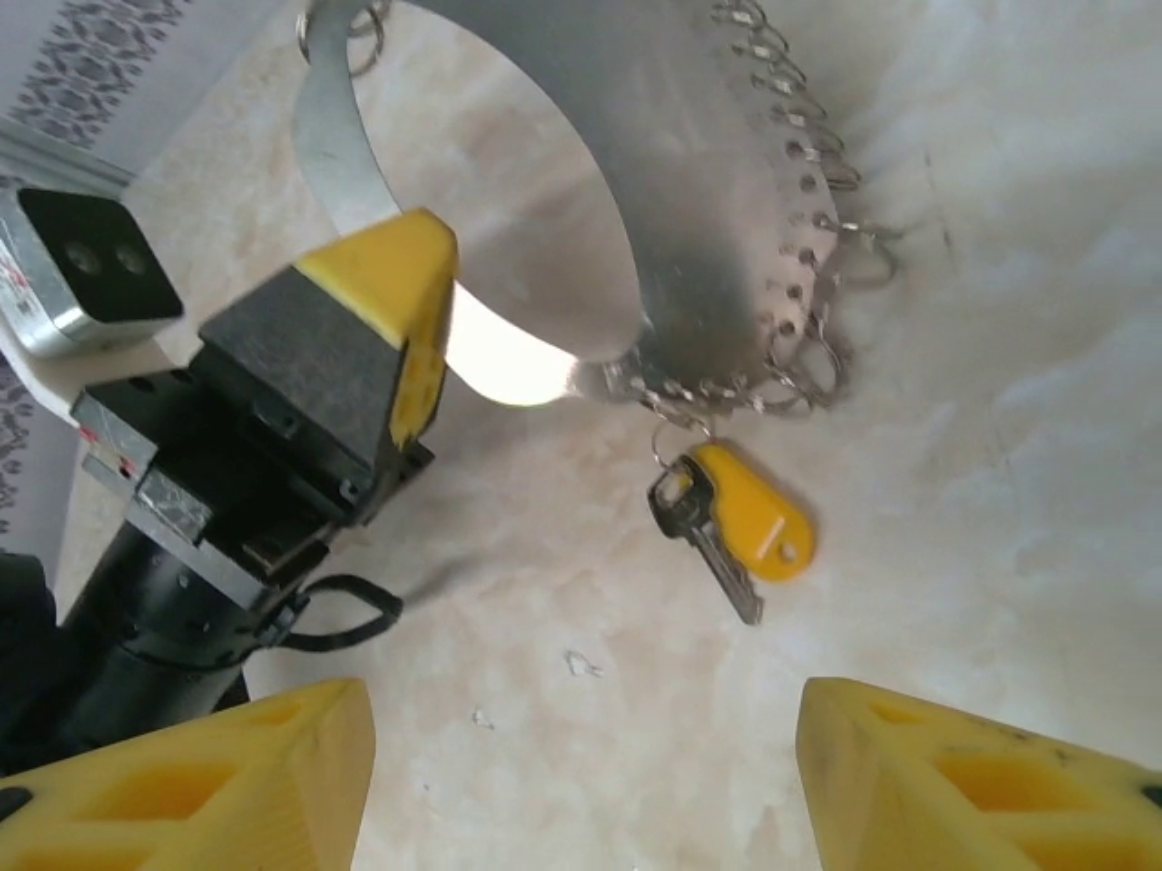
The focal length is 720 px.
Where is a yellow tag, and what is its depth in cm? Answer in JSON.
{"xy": [765, 530], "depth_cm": 19.3}
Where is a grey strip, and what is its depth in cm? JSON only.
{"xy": [102, 44], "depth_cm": 64.1}
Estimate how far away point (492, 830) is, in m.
0.245
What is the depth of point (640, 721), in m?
0.215
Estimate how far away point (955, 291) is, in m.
0.177
